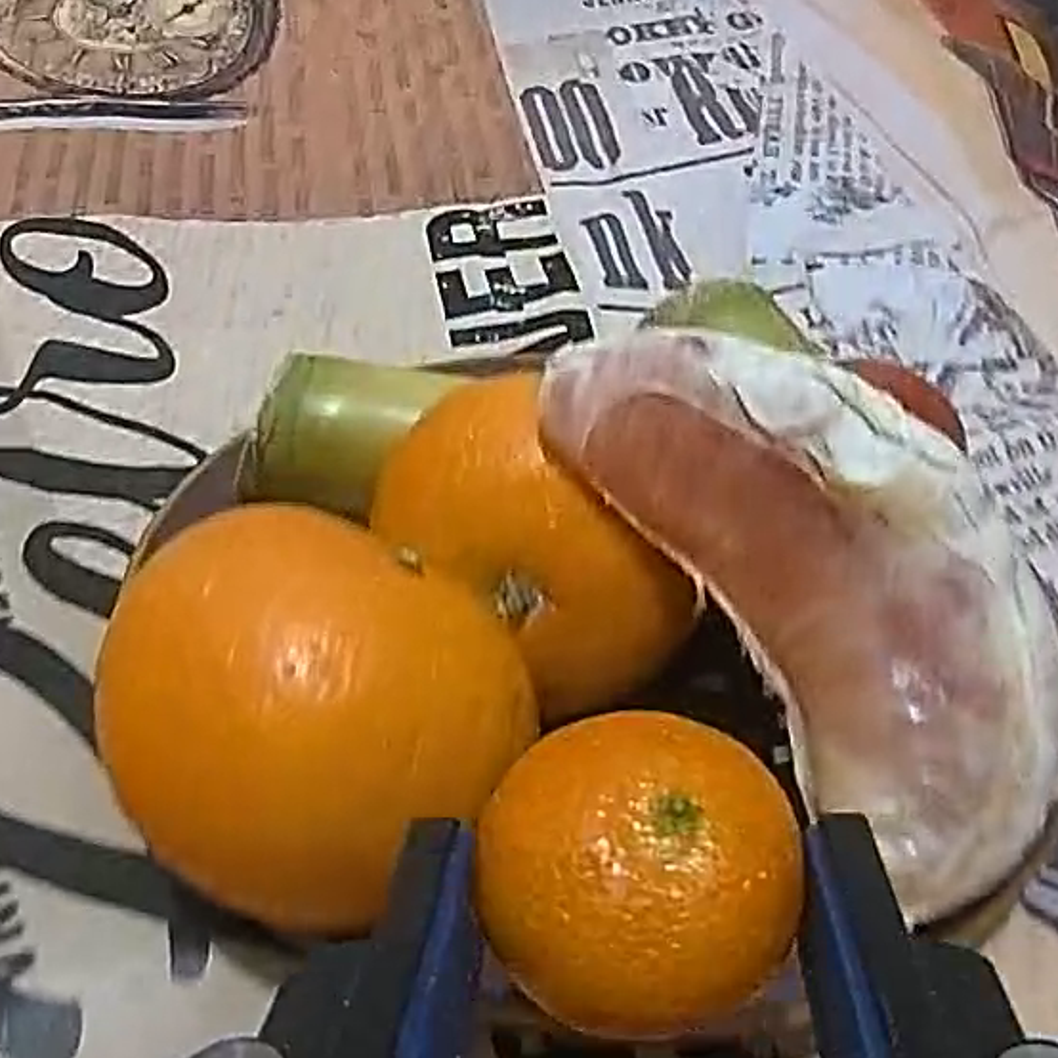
Operator: Were this image turned on its side clockwise, would the large orange at [298, 694] be shown above or below the peeled pomelo segment at [839, 531]?
a) above
b) below
Robot: a
Operator: Which way should the camera turn, right or left, for the peeled pomelo segment at [839, 531] to leave the frame before whatever is at the centre of the current view does?
a) left
b) right
Robot: a
Operator: Which side of the photo is the large orange at [298, 694] not on, left or right?
a) left
b) right
Robot: b
